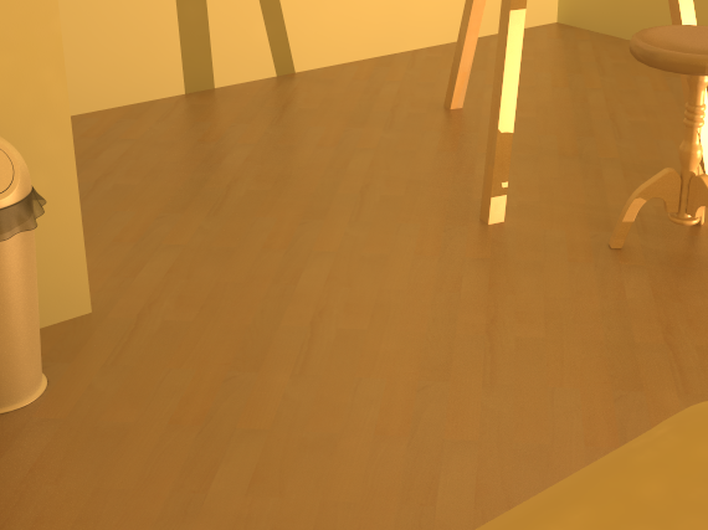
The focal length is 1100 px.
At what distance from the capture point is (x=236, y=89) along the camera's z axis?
4.15 metres

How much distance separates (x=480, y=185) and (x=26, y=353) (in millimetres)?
1499

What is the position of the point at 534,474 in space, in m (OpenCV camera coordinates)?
(0.32, 0.37, 1.96)

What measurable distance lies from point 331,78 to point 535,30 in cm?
125

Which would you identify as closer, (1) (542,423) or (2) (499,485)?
(2) (499,485)

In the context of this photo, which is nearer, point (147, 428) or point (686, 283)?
point (147, 428)

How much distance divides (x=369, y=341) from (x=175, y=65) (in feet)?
6.52

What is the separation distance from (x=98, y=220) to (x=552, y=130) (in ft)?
5.05

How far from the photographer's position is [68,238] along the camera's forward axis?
8.03 feet

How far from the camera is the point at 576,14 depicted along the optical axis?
16.6 ft

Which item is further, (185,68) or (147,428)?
(185,68)

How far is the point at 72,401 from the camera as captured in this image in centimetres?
221

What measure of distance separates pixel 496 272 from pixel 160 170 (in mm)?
1187

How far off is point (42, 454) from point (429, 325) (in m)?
0.85

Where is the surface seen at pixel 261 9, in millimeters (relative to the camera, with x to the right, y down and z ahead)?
(-352, -972, 4171)

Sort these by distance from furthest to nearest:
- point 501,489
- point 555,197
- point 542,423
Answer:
1. point 555,197
2. point 542,423
3. point 501,489

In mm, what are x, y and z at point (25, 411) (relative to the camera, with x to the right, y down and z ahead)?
(-621, 275, 2184)

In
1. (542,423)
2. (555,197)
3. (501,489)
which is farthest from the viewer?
(555,197)

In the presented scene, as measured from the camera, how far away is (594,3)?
495 cm

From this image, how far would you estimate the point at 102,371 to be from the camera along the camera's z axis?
231cm

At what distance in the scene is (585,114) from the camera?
384cm

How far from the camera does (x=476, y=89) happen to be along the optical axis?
4.13 metres

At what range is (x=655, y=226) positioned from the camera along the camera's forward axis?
294 cm
